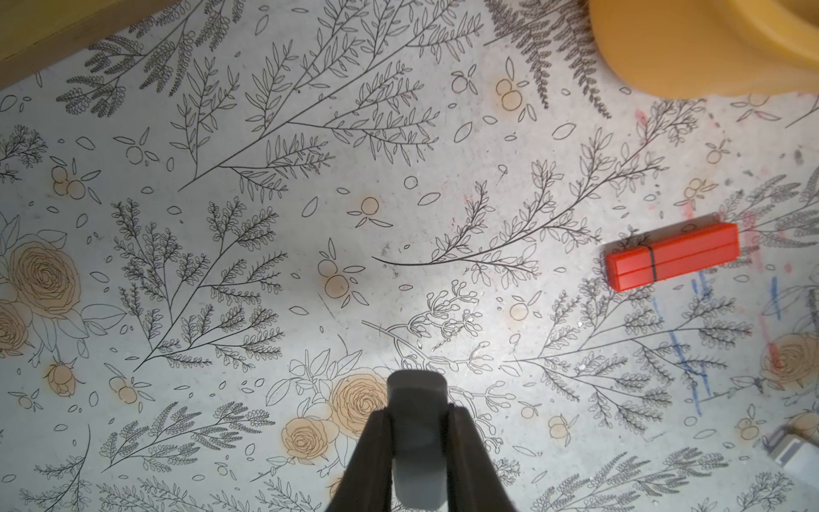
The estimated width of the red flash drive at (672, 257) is 1.7 cm.
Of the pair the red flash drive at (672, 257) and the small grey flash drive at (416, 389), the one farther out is the red flash drive.
